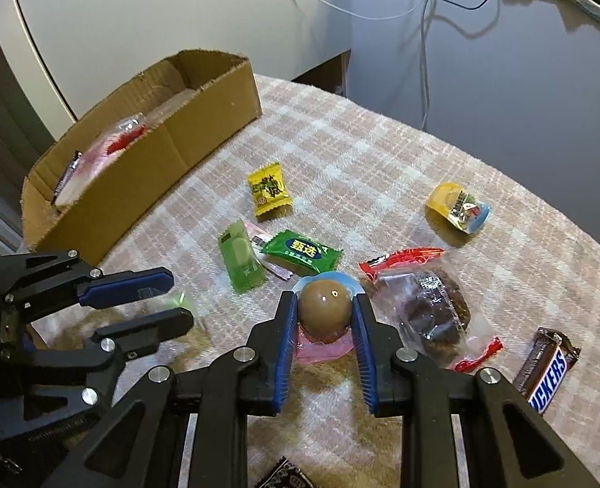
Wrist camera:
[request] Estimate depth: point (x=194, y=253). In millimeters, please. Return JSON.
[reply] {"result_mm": 191}
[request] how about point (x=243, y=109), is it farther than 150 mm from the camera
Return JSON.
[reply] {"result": true}
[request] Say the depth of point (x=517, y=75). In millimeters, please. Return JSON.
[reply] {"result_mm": 341}
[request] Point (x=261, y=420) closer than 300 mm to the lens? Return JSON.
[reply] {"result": true}
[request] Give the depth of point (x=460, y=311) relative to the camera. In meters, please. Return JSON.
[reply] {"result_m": 0.125}
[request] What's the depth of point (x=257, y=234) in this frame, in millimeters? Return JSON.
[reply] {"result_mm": 187}
